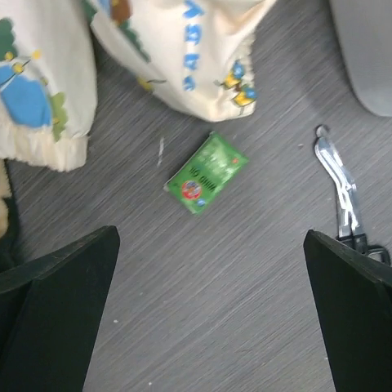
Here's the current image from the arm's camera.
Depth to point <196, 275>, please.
Point <196, 275> sits about 28.4 cm away.
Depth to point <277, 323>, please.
Point <277, 323> sits about 29.1 cm away.
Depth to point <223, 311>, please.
Point <223, 311> sits about 29.0 cm away.
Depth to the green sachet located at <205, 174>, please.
The green sachet located at <205, 174> sits about 24.5 cm away.
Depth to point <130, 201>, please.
Point <130, 201> sits about 27.2 cm away.
